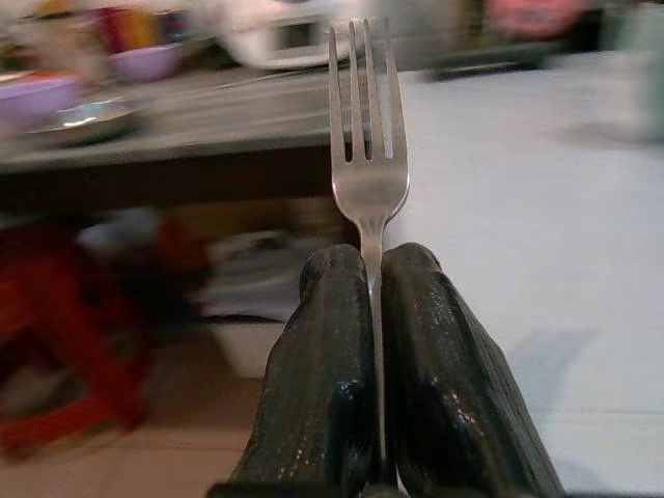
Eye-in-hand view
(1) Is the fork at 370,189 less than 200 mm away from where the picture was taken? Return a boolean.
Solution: true
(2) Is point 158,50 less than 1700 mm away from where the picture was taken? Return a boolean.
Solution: true
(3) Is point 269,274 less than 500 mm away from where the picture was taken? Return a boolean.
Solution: false
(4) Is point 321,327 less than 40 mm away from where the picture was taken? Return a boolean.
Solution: false
